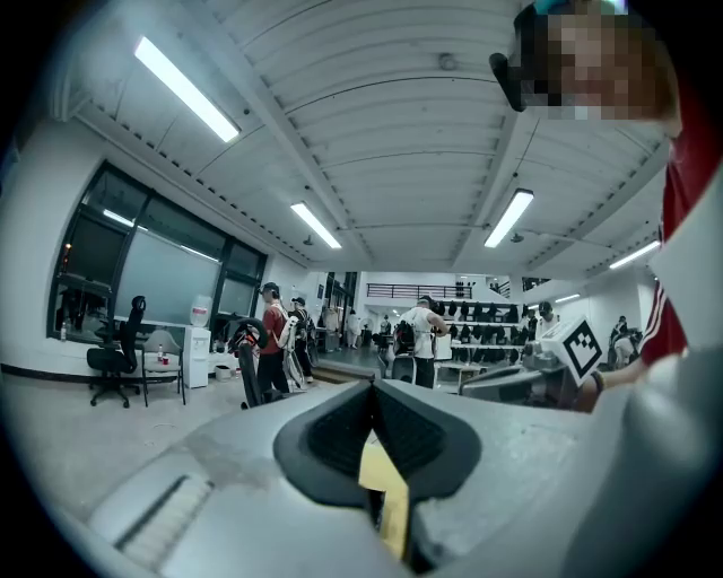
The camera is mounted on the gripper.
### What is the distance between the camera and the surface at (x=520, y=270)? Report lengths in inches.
118.5 inches

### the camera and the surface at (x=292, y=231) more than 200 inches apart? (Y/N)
N

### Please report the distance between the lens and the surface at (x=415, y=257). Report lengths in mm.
3736 millimeters

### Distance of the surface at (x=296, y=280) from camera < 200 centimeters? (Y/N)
N

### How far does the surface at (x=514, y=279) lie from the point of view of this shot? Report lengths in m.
3.059 meters

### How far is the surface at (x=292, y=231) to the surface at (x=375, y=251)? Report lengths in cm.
177.5 centimeters

